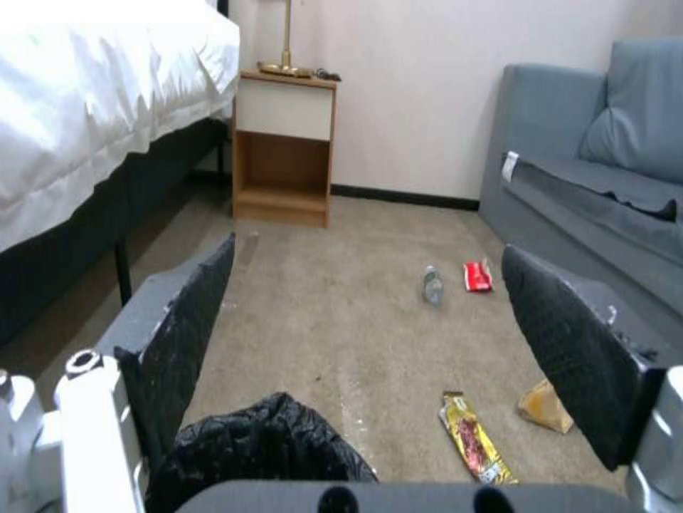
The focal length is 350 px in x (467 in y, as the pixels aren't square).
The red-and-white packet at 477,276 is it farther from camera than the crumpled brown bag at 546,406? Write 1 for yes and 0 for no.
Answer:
1
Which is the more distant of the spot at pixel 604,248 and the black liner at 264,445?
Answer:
The spot at pixel 604,248.
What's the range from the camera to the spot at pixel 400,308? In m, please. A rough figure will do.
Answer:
1.05 m.
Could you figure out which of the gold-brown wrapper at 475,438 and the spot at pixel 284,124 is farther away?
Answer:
The spot at pixel 284,124.
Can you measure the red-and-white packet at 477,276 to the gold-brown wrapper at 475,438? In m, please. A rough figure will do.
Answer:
0.63 m.
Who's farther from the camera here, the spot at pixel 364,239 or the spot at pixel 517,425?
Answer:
The spot at pixel 364,239.
